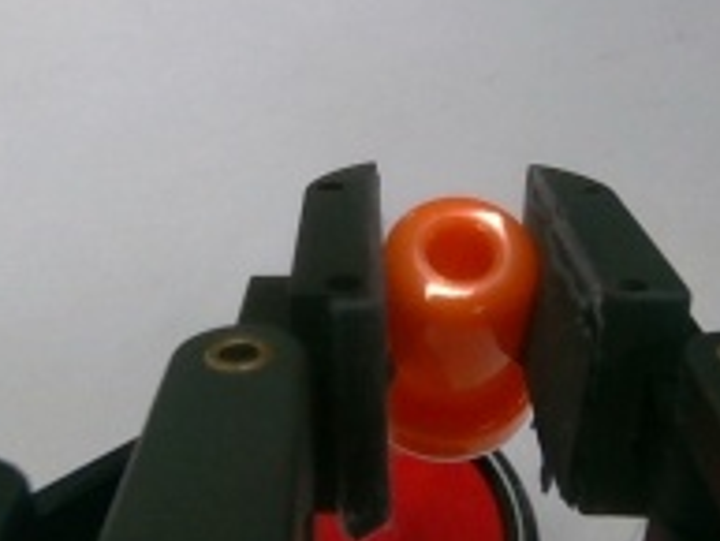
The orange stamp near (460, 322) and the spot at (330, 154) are 6.1 in apart.
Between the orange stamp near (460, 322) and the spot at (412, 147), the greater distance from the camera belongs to the spot at (412, 147).
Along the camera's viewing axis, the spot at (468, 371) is 3.8 in out.
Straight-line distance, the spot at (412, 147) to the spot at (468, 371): 6.2 in.
